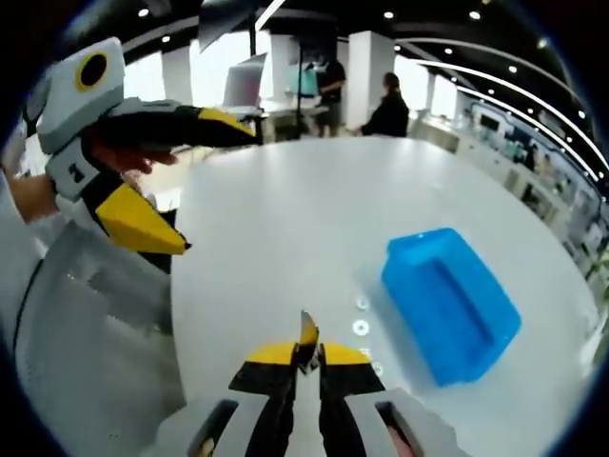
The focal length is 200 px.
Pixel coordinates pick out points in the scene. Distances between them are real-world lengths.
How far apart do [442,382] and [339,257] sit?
197 millimetres

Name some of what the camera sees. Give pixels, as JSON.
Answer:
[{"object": "tweezers", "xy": [306, 329]}]

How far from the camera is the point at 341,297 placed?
21.8cm

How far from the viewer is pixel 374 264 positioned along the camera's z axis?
25.3 cm

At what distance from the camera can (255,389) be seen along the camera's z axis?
0.190 feet

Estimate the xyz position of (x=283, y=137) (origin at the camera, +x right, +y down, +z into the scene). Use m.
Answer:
(-0.286, -1.280, 2.219)

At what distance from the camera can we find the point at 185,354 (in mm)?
159

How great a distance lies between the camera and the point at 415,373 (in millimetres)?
147

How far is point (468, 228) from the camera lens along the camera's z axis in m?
0.314

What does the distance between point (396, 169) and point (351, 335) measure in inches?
18.77

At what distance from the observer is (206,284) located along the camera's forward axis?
22.7 centimetres

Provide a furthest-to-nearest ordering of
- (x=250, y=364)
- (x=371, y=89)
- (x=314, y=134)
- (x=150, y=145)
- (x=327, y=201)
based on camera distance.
(x=371, y=89)
(x=314, y=134)
(x=327, y=201)
(x=150, y=145)
(x=250, y=364)

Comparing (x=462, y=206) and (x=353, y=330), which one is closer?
(x=353, y=330)

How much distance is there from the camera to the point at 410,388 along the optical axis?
0.446 ft

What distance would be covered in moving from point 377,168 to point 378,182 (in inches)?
3.40

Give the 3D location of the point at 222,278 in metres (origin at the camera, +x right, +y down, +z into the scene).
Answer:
(-0.105, 0.045, 0.235)

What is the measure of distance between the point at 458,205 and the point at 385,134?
133.2cm
